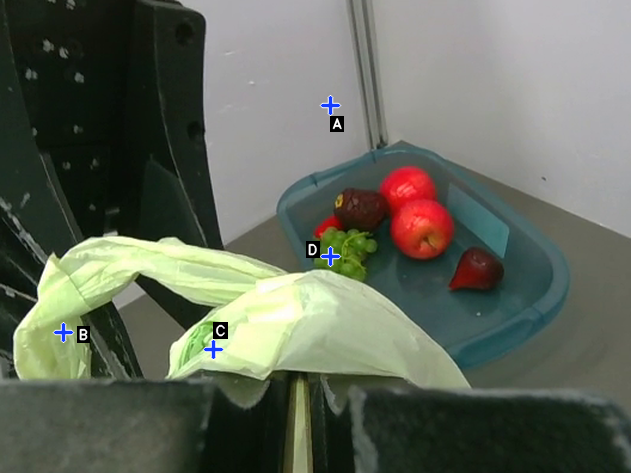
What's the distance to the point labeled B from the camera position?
11.3 centimetres

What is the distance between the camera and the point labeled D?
62.9 centimetres

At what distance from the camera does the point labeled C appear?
9.1 centimetres

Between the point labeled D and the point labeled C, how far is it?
54.0 centimetres

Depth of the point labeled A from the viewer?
83.5 centimetres

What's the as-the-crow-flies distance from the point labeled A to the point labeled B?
77.2 centimetres

